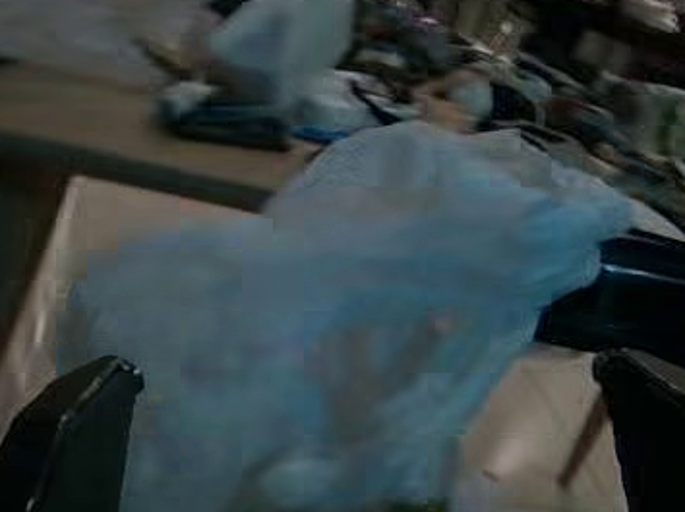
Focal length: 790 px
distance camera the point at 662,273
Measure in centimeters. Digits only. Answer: 15.3
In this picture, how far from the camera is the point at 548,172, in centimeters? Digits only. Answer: 15.2
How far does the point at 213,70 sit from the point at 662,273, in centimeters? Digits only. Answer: 51.3
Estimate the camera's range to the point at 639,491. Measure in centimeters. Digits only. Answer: 9.7
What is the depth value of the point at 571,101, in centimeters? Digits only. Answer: 95.5
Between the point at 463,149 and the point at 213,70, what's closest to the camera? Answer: point at 463,149
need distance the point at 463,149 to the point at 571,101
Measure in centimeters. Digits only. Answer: 85.5
